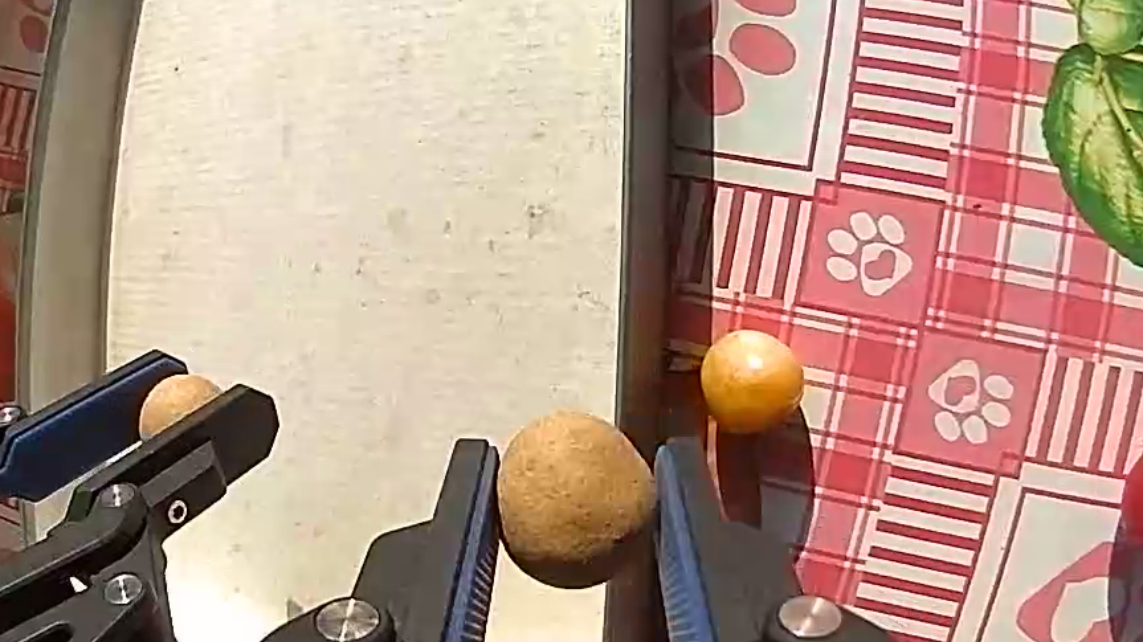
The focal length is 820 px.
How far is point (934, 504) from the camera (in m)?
0.160
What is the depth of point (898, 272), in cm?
16.7
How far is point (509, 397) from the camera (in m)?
0.193
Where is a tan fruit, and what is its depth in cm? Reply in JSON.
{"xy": [574, 482], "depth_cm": 11.1}
